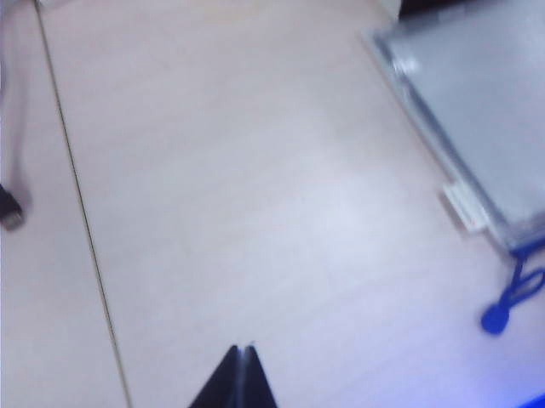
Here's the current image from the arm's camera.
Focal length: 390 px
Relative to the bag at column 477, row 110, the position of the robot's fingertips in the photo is lower.
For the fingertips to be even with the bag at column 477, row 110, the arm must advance 26cm.
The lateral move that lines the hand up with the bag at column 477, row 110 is 17cm right.
